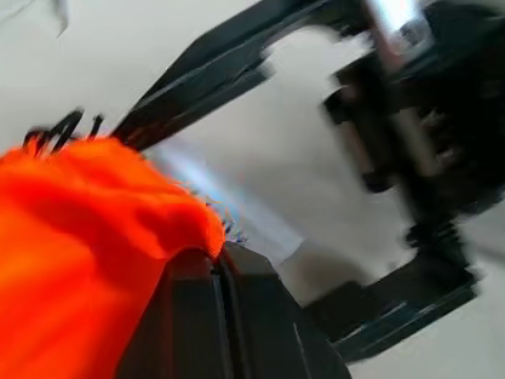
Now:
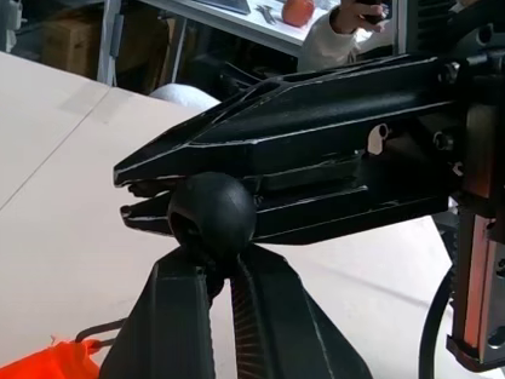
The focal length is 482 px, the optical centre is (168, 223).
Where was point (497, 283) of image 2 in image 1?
moved
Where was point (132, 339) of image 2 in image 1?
on the gripper
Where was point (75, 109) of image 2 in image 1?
out of view
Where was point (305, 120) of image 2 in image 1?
moved
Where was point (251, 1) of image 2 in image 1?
out of view
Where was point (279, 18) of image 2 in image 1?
out of view
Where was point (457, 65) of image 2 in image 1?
moved
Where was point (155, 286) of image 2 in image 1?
on the gripper
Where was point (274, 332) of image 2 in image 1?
on the gripper
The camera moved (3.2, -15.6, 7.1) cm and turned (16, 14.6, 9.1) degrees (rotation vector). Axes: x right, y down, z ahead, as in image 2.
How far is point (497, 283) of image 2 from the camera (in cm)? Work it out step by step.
In image 1: it moved, so can't triangulate
Depth by eye: about 10.8 cm
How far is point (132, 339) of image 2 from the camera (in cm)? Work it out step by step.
In image 1: it moves with the camera, so can't triangulate
Depth by eye: about 7.0 cm
